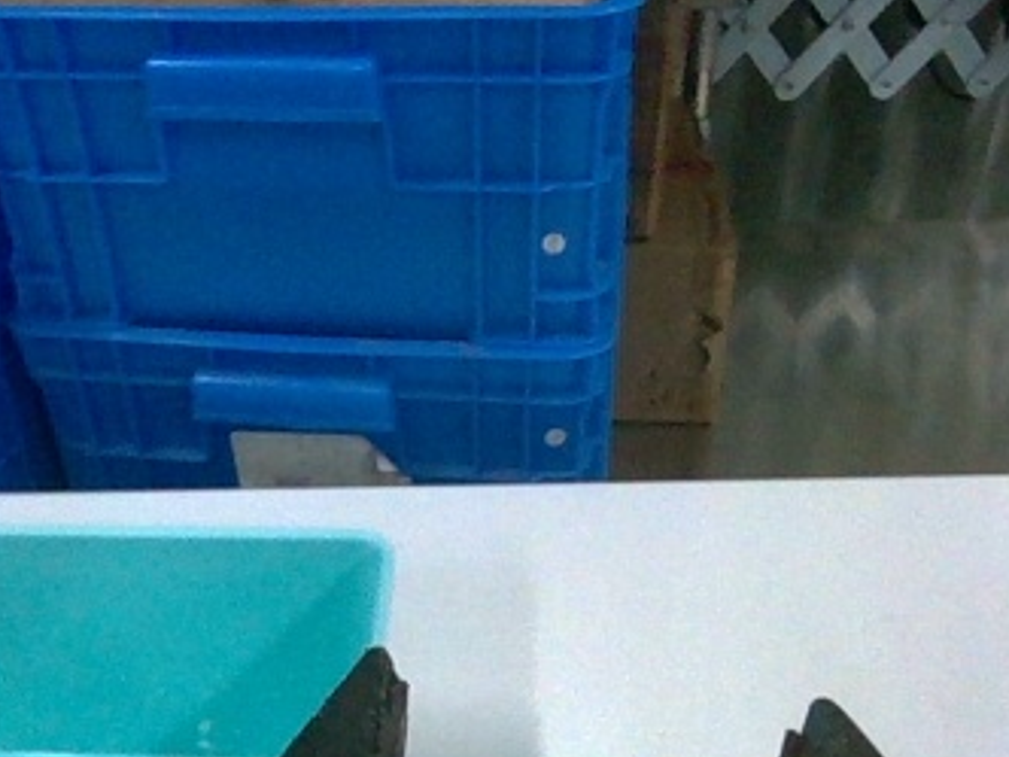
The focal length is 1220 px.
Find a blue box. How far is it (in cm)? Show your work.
Pixel: (223, 168)
Edge pixels: (0, 185), (626, 99)
Apparent size = sqrt((626 - 0)^2 + (185 - 99)^2) = 632 px
Real size ≈ 29.9 cm
Distance from the camera = focal length * real size / apparent size = 1220 * 29.9 / 632 = 57.7 cm
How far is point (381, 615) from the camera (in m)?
0.376
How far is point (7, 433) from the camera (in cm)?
64.7
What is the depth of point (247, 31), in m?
0.551
